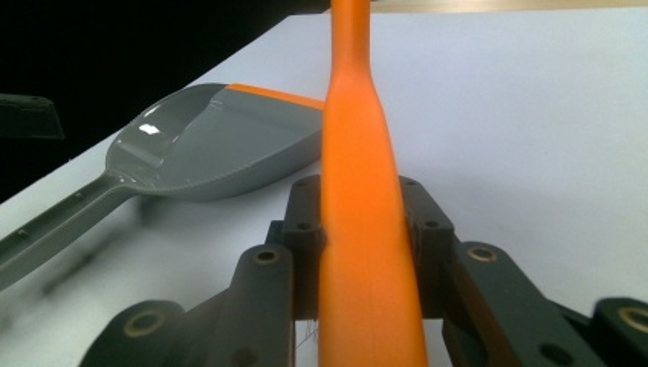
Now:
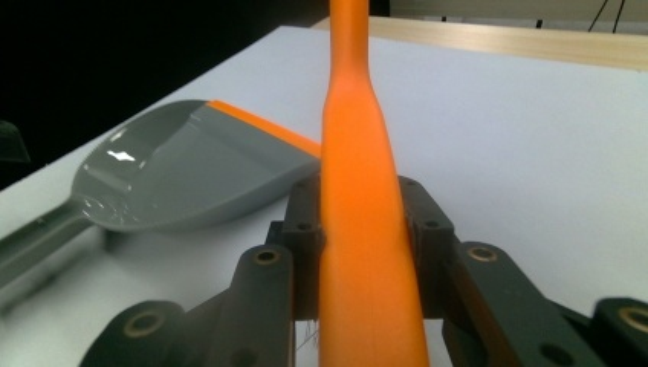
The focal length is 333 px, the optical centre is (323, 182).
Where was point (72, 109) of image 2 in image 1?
[85, 113]
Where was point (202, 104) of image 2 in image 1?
[222, 87]
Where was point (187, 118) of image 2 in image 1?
[209, 101]
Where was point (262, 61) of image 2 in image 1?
[277, 46]
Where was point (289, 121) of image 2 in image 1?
[316, 92]
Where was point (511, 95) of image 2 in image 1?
[545, 44]
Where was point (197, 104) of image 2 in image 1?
[218, 88]
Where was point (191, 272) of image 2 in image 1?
[237, 236]
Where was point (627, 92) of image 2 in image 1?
out of view
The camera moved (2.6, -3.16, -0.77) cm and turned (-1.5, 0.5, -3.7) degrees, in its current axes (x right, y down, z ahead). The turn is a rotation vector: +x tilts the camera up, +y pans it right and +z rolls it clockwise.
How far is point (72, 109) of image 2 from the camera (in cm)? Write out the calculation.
Match in image 1: (85, 113)
Lens distortion: small
Without the rotation = (85, 113) rotated by (1.5, -0.5, 3.7) degrees = (84, 88)
Disparity in y = 88 − 109 = -21 px
Pixels from centre = 88 − 182 = -94 px
Depth = (focal length × move down − pixels from centre × move ahead) / disparity = (333 × (-3.16) − (-94) × (-0.77)) / (-21) = (-1052.28 − 72.38) / (-21) = -1124.66 / (-21) = 53.6 cm
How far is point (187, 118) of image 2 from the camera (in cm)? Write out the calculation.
Match in image 1: (209, 101)
Lens distortion: small
Without the rotation = (209, 101) rotated by (1.5, -0.5, 3.7) degrees = (211, 84)
Disparity in y = 84 − 118 = -34 px
Pixels from centre = 84 − 182 = -98 px
Depth = (focal length × move down − pixels from centre × move ahead) / disparity = (333 × (-3.16) − (-98) × (-0.77)) / (-34) = (-1052.28 − 75.46) / (-34) = -1127.74 / (-34) = 33.2 cm
